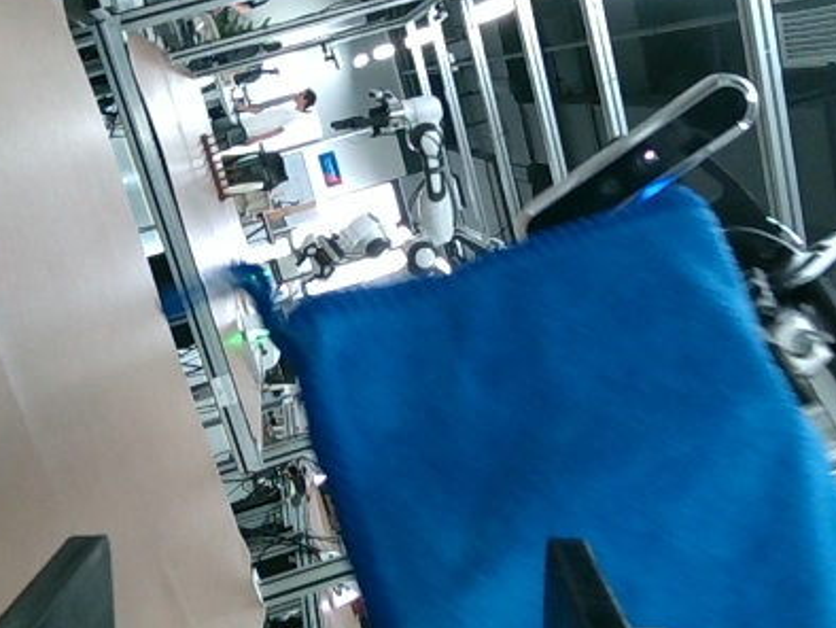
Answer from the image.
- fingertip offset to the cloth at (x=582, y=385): 6 cm to the right, 3 cm up, 4 cm forward
